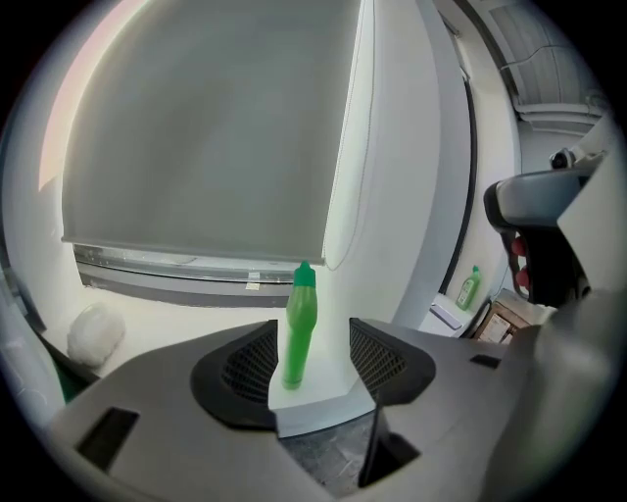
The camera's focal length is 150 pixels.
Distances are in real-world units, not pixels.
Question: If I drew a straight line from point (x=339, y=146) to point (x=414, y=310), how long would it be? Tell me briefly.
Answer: Between point (x=339, y=146) and point (x=414, y=310), the distance is 31.8 cm.

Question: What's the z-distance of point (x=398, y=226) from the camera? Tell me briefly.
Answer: The range from the camera to point (x=398, y=226) is 17.3 cm.

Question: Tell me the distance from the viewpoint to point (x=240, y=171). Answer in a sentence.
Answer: In this image, the depth of point (x=240, y=171) is roughly 22.5 cm.

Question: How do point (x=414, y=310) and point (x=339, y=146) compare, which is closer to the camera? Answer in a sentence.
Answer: Looking at point (x=414, y=310) and point (x=339, y=146), what sits nearer the lens is point (x=414, y=310).

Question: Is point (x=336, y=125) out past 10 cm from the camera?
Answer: Yes

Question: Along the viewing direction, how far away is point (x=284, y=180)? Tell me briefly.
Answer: From the lens, point (x=284, y=180) is about 25.4 cm away.

